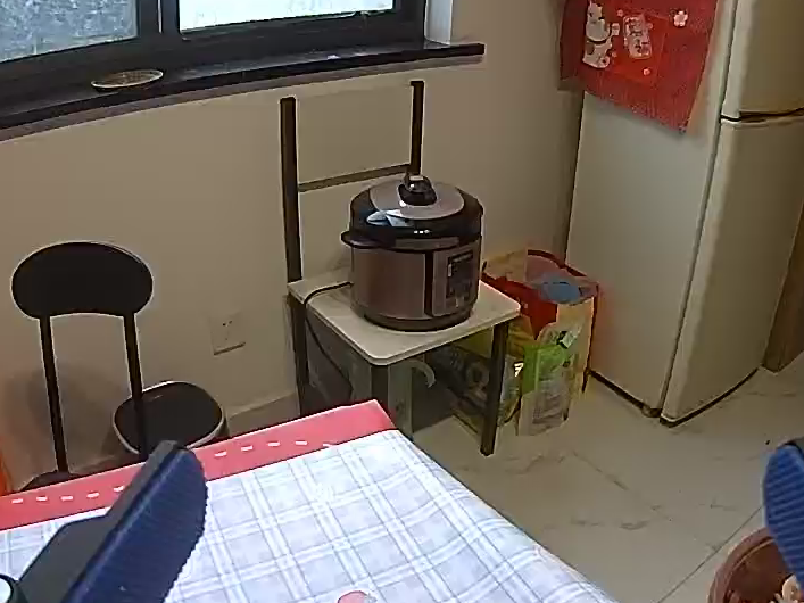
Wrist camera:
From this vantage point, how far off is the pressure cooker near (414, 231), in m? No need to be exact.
That's 1.33 metres.

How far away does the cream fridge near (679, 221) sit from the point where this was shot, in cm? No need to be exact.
167 centimetres, roughly.

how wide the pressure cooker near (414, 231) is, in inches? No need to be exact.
Something like 10 inches.

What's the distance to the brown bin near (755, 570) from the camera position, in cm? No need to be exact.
62 centimetres.

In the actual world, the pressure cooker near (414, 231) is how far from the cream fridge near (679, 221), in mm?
approx 696 millimetres

